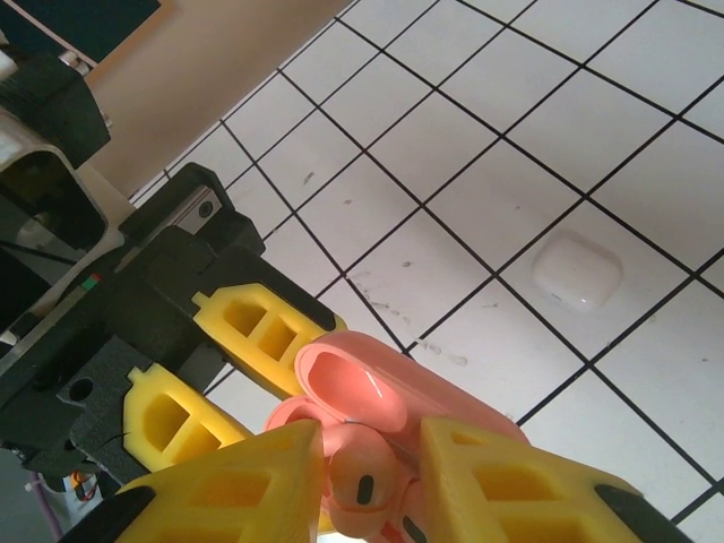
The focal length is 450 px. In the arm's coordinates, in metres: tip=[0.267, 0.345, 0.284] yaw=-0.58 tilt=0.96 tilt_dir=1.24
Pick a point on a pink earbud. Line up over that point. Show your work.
Pink earbud: pixel (364, 481)
Going straight down, the gripper lands at: (371, 441)
Offset right in the image ≈ 0.000 m
Offset up in the image ≈ -0.007 m
Image right, in the arm's axes = (cos(yaw), sin(yaw)) = (cos(-0.58), sin(-0.58)) = (0.836, -0.548)
Image up, in the arm's axes = (-sin(yaw), cos(yaw)) = (0.548, 0.836)
Move = offset right × image right + offset up × image up = 0.000 × (0.836, -0.548) + (-0.007) × (0.548, 0.836) = (-0.004, -0.006) m
Target = tip + move = (0.267, 0.345) + (-0.004, -0.006) = (0.263, 0.339) m
Distance to move = √((-0.004)² + (-0.006)²) = 0.007 m
Lined up to begin with (within 0.02 m)? 0.007 < 0.02, so yes
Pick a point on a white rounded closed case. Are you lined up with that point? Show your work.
White rounded closed case: pixel (577, 273)
Going straight down, the gripper lands at: (371, 441)
Offset right in the image ≈ 0.084 m
Offset up in the image ≈ 0.144 m
Image right, in the arm's axes = (cos(yaw), sin(yaw)) = (cos(-0.58), sin(-0.58)) = (0.836, -0.548)
Image up, in the arm's axes = (-sin(yaw), cos(yaw)) = (0.548, 0.836)
Move = offset right × image right + offset up × image up = 0.084 × (0.836, -0.548) + 0.144 × (0.548, 0.836) = (0.149, 0.074) m
Target = tip + move = (0.267, 0.345) + (0.149, 0.074) = (0.416, 0.419) m
Distance to move = √(0.149² + 0.074²) = 0.166 m
Lined up (within 0.02 m)? 0.166 ≥ 0.02, so no
